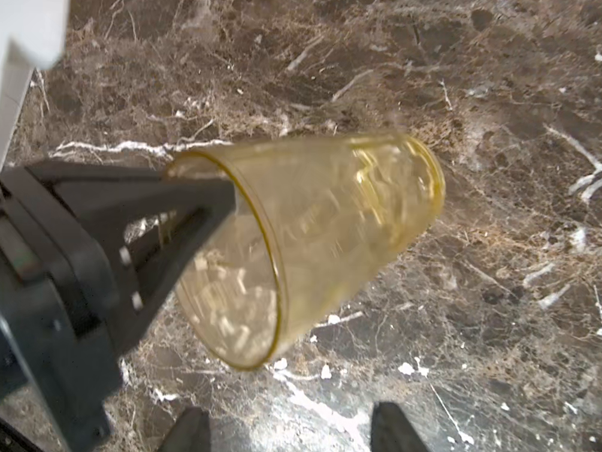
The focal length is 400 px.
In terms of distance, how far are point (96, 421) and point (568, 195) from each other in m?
0.31

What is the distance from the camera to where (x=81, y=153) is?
1.427 ft

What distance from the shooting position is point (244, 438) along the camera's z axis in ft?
1.16

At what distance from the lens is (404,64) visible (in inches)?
13.03

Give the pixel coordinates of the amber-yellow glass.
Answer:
[314, 244]

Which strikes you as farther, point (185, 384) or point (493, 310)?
point (185, 384)

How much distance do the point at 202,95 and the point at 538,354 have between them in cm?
34.7

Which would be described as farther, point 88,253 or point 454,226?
point 454,226

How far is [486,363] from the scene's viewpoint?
299 millimetres

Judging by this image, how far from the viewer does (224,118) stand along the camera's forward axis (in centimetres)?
38.1

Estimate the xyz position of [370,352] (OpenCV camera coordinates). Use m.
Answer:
(0.054, 0.091, 0.325)

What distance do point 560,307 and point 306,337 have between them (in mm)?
186

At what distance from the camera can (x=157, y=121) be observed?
1.333ft

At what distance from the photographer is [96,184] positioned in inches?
5.83

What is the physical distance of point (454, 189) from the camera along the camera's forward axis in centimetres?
31.3

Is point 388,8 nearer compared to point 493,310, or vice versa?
point 493,310

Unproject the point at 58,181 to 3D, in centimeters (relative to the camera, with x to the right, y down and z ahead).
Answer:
(-8.9, -1.6, 14.4)

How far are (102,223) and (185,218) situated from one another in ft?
0.18
